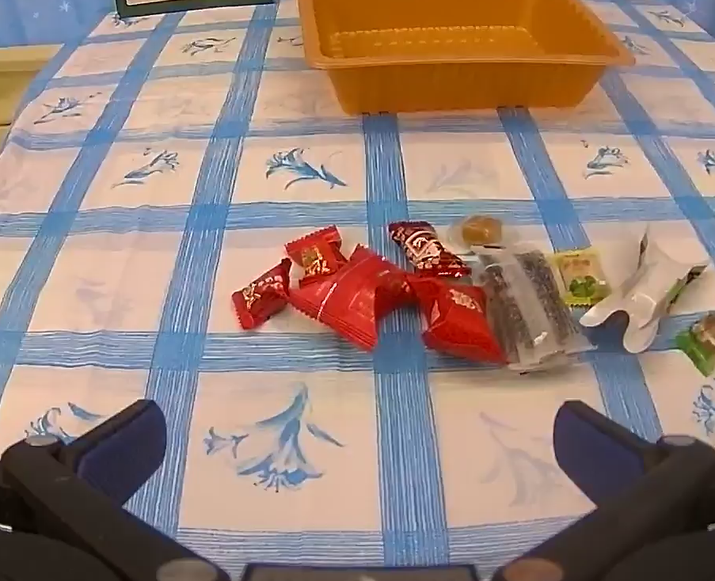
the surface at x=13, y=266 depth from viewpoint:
35.3 cm
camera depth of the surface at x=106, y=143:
45.0 cm
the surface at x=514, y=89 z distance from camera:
45.6 cm
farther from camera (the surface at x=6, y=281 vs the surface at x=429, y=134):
the surface at x=429, y=134
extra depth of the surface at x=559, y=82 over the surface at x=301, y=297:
14.7 cm
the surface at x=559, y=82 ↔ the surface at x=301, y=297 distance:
30.1 cm
